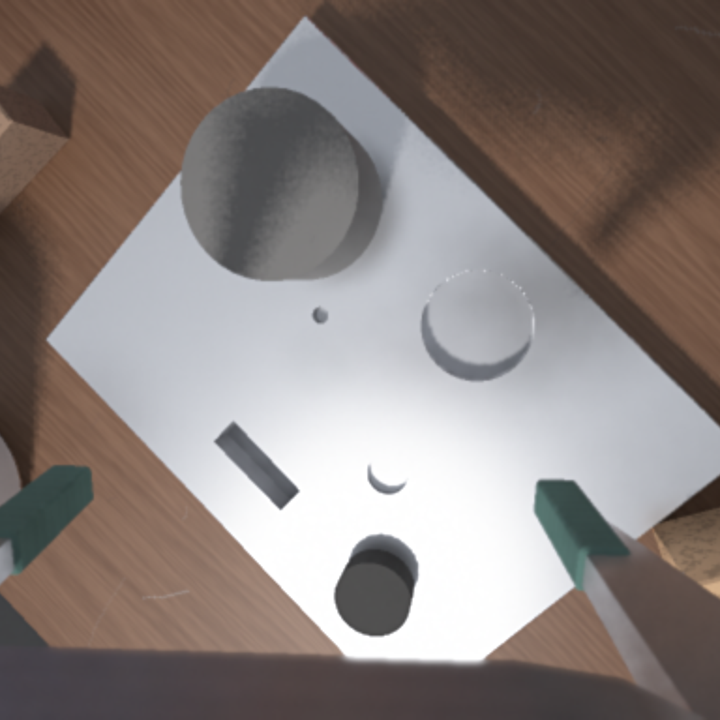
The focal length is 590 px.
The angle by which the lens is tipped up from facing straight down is 15 deg.
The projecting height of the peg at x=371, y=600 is 10 mm.
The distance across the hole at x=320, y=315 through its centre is 5 mm.
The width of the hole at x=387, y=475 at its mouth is 14 mm.
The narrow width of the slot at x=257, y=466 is 11 mm.
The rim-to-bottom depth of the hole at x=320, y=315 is 5 mm.
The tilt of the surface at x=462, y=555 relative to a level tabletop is 0 deg.
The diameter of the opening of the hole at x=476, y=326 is 34 mm.
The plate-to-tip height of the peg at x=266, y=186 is 34 mm.
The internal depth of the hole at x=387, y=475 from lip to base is 4 mm.
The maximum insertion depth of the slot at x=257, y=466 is 11 mm.
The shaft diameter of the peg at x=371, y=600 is 26 mm.
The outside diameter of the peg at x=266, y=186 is 48 mm.
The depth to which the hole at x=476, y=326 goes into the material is 6 mm.
